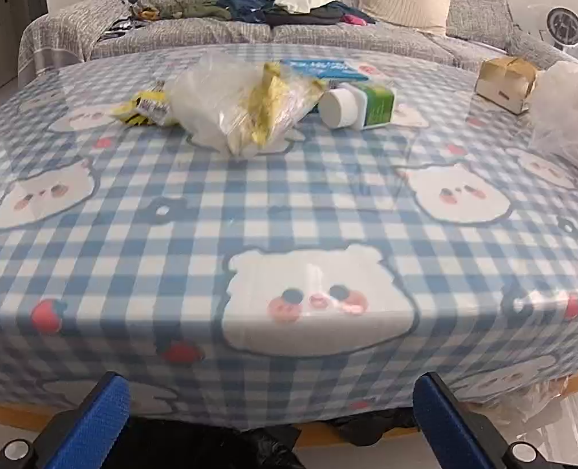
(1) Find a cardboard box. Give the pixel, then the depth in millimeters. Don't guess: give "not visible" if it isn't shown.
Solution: 504,79, 456 mm
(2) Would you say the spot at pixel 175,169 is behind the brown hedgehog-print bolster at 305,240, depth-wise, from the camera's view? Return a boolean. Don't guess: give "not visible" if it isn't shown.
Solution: not visible
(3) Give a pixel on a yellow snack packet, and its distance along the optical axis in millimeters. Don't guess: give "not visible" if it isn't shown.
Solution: 143,110, 310 mm
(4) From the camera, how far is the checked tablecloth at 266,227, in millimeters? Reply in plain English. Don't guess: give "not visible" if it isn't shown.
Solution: Close to 216 mm.
